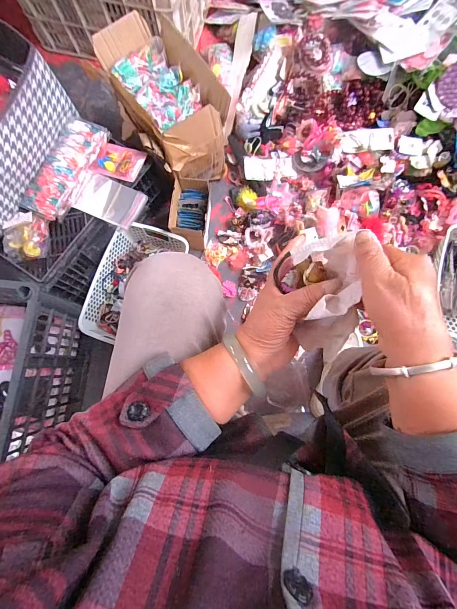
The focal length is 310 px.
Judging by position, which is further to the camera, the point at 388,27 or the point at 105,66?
the point at 388,27

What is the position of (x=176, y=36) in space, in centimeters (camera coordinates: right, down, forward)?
(-11.5, -60.0, 68.3)

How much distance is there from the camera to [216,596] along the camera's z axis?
163 millimetres

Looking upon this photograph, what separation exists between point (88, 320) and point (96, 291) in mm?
75

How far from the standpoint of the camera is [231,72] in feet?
3.021

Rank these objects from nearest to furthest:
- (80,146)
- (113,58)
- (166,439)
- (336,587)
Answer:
(336,587) < (166,439) < (80,146) < (113,58)

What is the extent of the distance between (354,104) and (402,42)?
7.07 inches

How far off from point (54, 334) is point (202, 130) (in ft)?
1.870

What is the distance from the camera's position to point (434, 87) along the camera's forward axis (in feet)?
2.516

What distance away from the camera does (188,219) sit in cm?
79.5

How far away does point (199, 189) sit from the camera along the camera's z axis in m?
0.805

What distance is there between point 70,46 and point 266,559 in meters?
1.365

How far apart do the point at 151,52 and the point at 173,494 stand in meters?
0.901

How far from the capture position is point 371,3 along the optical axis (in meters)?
0.856

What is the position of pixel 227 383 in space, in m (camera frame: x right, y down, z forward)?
(-0.001, 0.076, 0.296)

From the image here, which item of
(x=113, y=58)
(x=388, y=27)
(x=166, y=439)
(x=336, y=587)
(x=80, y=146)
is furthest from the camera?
(x=388, y=27)

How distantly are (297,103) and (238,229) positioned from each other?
0.395 m

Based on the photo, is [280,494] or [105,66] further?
[105,66]

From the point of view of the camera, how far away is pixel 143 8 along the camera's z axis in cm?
81.3

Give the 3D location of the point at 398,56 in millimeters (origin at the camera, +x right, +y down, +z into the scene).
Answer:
(449, -656, 808)

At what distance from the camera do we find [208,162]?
0.789 metres

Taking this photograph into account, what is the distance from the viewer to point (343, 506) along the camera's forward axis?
8.60 inches

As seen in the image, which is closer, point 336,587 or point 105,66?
point 336,587
